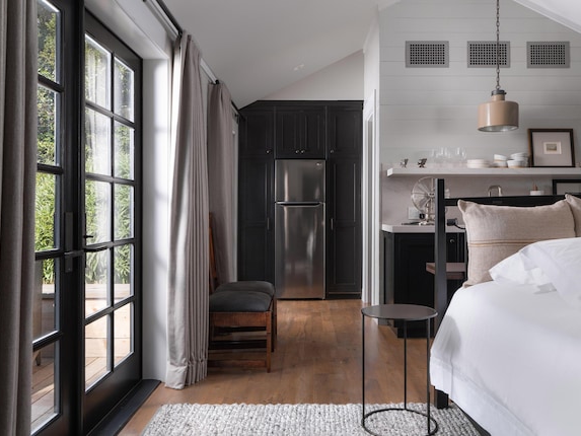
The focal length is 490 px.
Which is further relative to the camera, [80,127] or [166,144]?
[166,144]

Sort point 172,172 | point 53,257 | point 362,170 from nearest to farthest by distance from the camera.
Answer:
1. point 53,257
2. point 172,172
3. point 362,170

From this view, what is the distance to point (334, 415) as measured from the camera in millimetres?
2532

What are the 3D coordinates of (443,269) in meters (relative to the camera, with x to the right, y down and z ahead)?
(0.82, 0.27, 2.64)

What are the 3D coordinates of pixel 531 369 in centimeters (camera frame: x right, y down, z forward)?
(78, 49, 158)

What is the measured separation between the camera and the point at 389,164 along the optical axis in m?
4.74

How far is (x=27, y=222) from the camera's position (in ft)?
4.33

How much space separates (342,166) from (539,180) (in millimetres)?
2213

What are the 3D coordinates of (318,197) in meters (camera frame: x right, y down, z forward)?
(0.34, -0.25, 5.99)

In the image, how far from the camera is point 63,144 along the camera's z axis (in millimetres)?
2056

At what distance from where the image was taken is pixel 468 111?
4731 millimetres

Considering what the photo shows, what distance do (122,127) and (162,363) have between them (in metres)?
1.43

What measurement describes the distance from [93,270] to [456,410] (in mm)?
1995

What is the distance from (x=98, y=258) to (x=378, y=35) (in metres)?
3.49

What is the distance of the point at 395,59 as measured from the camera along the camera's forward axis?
4.73m

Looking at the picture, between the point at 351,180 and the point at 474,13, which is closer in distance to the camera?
the point at 474,13

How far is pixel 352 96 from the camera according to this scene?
6.08 metres

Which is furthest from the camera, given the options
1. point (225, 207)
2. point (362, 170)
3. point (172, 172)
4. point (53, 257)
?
point (362, 170)

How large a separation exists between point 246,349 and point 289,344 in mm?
454

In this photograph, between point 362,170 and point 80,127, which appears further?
point 362,170

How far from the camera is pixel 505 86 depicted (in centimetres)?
473

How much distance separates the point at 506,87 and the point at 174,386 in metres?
3.99

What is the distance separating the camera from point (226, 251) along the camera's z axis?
14.0 ft
